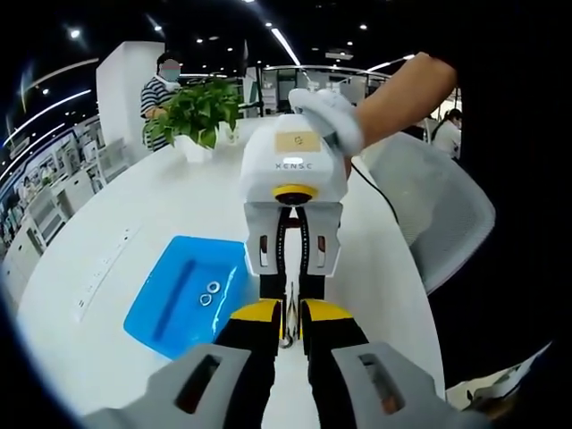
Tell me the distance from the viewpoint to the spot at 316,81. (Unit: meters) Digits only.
4.805
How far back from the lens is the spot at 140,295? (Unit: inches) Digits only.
6.4
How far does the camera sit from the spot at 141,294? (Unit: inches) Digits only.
6.5
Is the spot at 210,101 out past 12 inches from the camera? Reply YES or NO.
YES.
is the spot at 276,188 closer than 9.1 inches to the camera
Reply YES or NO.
YES.
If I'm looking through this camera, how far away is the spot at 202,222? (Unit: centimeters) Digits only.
36.2
